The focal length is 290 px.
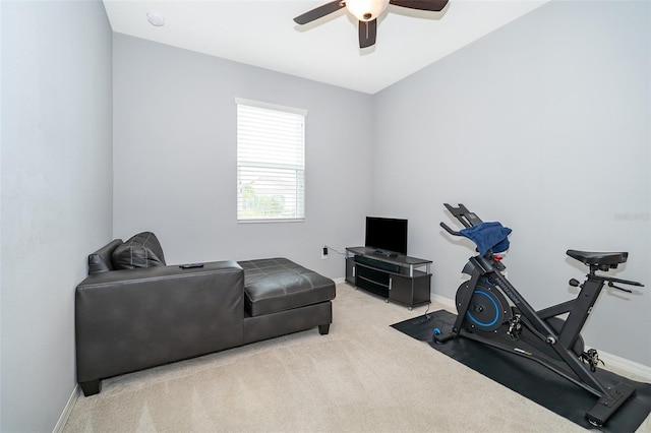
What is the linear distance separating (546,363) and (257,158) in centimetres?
347

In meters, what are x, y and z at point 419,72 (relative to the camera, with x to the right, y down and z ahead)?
(1.22, -1.87, 3.80)

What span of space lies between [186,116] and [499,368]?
12.6 ft

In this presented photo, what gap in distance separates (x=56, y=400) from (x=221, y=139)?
2.78 m

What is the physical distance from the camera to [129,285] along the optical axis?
1860 mm

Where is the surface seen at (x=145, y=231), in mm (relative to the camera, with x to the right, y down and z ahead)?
(-1949, 160, 3176)

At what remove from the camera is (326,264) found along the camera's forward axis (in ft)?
14.2

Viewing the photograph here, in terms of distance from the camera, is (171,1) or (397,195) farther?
(397,195)

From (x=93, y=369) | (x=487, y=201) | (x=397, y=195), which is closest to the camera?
(x=93, y=369)

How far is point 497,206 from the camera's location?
2.96 metres

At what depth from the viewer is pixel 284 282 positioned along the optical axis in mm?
2584

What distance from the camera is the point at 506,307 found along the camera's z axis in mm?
2303

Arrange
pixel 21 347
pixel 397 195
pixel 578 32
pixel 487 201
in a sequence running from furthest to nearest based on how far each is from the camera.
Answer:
pixel 397 195
pixel 487 201
pixel 578 32
pixel 21 347

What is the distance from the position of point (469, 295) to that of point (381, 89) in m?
3.27

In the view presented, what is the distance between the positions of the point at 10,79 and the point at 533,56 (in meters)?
3.56

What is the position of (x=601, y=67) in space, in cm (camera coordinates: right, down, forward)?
(213, -115, 225)

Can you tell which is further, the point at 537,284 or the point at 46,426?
the point at 537,284

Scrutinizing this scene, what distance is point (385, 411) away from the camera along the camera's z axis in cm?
170

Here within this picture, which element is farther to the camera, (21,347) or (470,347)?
(470,347)

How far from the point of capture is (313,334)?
2676 millimetres

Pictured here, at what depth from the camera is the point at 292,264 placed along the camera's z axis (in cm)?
334

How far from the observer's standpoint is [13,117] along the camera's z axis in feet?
3.49

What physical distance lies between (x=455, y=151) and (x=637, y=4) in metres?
1.67
